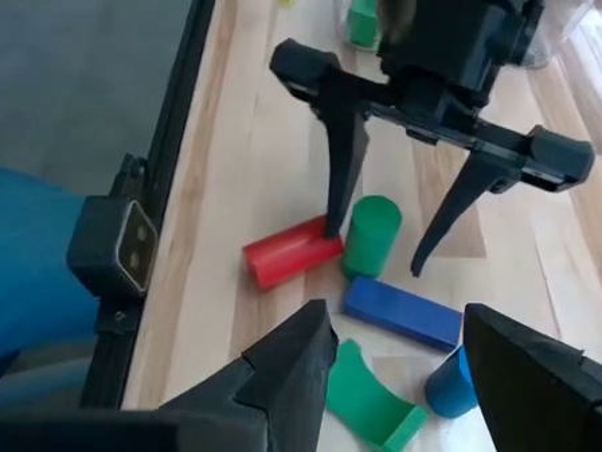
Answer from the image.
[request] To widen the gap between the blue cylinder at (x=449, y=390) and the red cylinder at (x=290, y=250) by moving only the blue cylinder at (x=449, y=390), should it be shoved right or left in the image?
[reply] Right.
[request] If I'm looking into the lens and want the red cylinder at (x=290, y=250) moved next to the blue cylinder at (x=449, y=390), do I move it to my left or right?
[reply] Left.
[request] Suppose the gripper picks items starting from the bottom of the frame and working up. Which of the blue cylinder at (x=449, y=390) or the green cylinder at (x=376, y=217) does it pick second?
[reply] The green cylinder.
